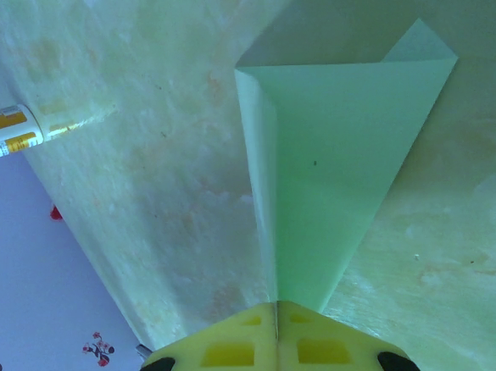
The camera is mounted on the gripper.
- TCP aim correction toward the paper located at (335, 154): Right by 2.2 centimeters, up by 3.4 centimeters.
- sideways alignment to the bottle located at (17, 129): Left by 29.6 centimeters.
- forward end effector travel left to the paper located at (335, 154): 4.2 centimeters.
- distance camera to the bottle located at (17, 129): 38.1 centimeters.
